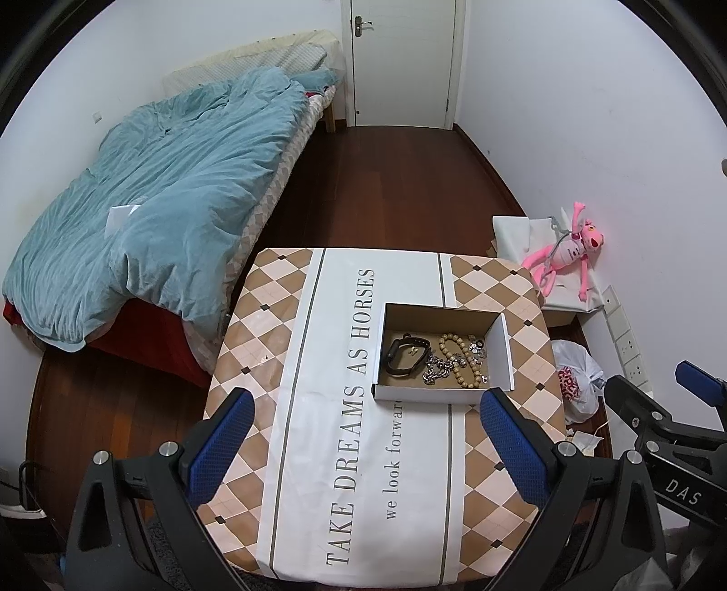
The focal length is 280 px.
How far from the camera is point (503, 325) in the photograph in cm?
36.0

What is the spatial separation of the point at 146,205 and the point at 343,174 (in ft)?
4.380

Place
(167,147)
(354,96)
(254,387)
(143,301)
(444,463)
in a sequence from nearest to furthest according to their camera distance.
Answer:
(444,463)
(254,387)
(143,301)
(167,147)
(354,96)

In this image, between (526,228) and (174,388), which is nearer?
(174,388)

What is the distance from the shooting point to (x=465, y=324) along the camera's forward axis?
1.334 ft

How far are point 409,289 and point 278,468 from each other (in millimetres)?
359

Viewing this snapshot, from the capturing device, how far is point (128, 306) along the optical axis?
43.3cm

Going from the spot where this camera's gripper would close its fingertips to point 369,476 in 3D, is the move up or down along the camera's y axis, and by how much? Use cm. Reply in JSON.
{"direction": "down", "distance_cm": 18.4}

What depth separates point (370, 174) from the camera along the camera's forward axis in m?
1.538

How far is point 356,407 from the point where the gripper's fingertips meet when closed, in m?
0.264

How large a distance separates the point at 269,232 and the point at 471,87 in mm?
1821

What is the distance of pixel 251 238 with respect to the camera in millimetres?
618

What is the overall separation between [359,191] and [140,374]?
55.16 inches

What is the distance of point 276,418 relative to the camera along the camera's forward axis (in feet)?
1.186

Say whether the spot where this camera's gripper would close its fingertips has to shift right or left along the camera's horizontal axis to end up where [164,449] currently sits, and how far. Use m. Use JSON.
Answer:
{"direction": "left", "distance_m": 0.063}

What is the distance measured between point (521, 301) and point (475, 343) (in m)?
0.146

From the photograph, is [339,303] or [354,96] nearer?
[339,303]

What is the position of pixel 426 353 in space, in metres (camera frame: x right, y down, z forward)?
(0.089, 0.064, 0.396)

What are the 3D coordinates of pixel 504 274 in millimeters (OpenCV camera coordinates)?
(276, -68, 505)

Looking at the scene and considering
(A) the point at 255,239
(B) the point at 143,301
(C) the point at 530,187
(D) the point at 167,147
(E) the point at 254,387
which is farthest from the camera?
(C) the point at 530,187

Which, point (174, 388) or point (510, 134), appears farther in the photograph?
point (510, 134)

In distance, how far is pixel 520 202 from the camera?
124.2cm

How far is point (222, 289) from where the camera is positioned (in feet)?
1.584

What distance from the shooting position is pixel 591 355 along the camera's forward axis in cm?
76.4

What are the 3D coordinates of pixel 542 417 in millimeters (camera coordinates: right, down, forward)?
(275, 168, 347)

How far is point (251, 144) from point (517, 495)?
3.169 ft

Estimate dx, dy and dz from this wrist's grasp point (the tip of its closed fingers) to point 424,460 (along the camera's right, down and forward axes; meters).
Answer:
(0.079, 0.168, 0.197)
